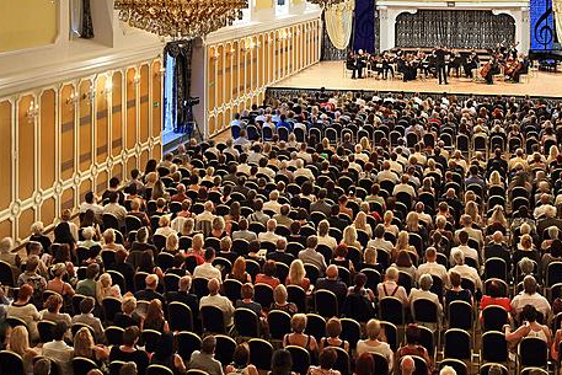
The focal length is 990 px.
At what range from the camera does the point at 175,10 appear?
9596 millimetres

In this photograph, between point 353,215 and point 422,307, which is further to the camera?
point 353,215

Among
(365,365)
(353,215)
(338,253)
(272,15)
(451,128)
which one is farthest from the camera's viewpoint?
(272,15)

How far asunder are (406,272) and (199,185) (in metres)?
6.31

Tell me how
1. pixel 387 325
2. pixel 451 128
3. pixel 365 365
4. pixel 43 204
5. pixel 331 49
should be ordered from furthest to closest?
1. pixel 331 49
2. pixel 451 128
3. pixel 43 204
4. pixel 387 325
5. pixel 365 365

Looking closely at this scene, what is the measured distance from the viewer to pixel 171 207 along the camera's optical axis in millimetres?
16129

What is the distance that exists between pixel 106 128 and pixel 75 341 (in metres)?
12.4

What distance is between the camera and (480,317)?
453 inches

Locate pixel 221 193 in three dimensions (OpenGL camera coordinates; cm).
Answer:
(-101, -11, -1734)

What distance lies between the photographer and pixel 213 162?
19853 millimetres

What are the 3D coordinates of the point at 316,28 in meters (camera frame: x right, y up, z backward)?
(1.55, 6.84, -42.95)

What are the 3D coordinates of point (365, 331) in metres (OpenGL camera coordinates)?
(0.89, -1.51, -10.40)

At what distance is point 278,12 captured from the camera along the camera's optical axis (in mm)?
36211

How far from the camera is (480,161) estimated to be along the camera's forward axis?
22325 millimetres

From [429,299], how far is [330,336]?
5.92ft

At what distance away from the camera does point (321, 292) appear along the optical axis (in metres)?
11.3

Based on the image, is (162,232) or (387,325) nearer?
(387,325)

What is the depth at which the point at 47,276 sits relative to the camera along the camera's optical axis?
1267cm

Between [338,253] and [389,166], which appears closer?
[338,253]

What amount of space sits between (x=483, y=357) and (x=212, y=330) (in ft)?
9.75

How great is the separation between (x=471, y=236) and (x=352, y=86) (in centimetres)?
2253

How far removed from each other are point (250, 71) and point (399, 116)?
276 inches

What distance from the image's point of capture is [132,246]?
13842 millimetres
